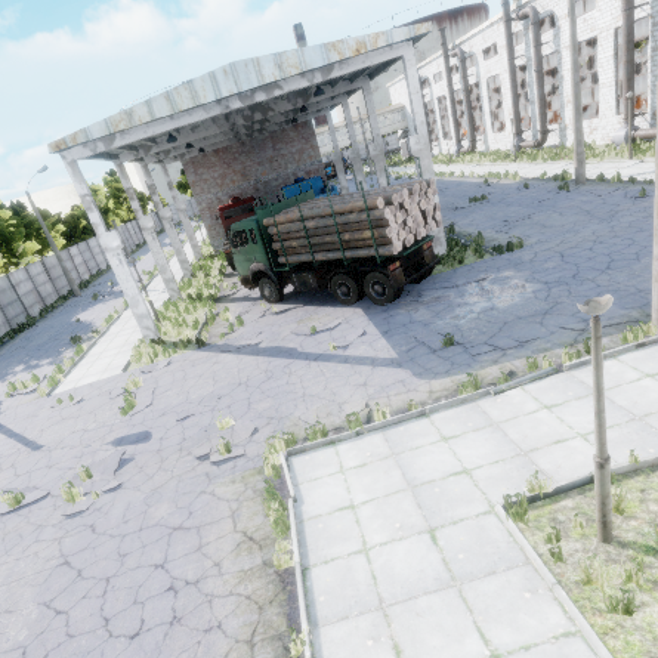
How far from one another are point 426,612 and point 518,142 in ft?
153

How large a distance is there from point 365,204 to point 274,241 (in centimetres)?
533

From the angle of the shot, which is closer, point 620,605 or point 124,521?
point 620,605

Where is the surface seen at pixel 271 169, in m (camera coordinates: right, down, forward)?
(-4.68, -12.51, 38.34)

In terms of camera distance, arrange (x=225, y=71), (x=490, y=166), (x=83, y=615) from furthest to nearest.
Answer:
1. (x=490, y=166)
2. (x=225, y=71)
3. (x=83, y=615)

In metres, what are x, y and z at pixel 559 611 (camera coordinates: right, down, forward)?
(2.65, 3.27, 5.37)

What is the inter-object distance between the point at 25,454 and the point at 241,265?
11214 mm

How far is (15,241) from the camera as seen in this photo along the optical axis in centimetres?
4069

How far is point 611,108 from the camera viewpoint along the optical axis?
34693mm

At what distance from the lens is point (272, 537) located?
7598 millimetres

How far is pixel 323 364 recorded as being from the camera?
1353 centimetres

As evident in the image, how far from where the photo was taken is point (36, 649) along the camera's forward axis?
6.60 m

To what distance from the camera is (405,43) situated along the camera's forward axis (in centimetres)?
1818

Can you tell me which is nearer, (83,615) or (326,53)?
(83,615)

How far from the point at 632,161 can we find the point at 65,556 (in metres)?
31.4

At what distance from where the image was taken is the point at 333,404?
36.3 ft

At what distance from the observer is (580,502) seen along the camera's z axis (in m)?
6.77

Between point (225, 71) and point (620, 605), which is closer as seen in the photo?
point (620, 605)

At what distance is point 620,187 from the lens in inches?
903

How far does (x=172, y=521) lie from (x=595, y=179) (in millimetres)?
26211

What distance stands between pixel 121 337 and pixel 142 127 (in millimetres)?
9929

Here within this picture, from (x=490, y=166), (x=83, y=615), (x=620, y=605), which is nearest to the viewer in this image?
(x=620, y=605)

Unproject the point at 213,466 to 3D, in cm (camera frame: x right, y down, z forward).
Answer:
(-254, 303, 1004)
